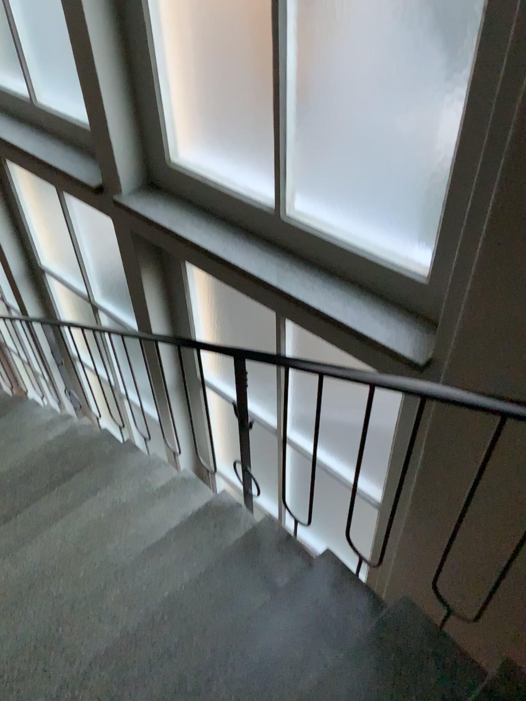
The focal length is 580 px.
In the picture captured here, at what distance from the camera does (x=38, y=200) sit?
353 centimetres

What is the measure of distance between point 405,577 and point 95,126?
2.14 meters

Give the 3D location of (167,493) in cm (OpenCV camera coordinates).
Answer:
(-48, 75, 292)

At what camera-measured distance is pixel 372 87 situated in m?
1.57

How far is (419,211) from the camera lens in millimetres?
1672

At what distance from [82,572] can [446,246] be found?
6.65ft

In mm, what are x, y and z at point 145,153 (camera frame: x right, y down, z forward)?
(-493, -802, 2457)

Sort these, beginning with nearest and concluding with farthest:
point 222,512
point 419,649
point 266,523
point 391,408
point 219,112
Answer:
point 419,649, point 219,112, point 391,408, point 266,523, point 222,512

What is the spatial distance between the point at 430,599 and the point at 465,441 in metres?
0.86

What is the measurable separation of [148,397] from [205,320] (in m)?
0.55

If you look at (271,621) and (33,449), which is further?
(33,449)

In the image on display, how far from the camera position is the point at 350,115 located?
5.46 ft

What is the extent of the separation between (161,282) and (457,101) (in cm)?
174

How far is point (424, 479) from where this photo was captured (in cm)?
190

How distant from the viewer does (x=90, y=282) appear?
386cm

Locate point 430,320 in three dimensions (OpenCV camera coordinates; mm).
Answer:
(533, -72, 1840)

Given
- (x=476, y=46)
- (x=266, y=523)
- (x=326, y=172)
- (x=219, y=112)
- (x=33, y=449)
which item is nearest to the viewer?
(x=476, y=46)

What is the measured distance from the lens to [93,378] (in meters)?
3.70

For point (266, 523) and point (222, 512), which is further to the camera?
point (222, 512)

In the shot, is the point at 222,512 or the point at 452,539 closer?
the point at 452,539

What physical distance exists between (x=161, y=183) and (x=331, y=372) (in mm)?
1352

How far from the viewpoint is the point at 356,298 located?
77.6 inches

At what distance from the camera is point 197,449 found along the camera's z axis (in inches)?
115
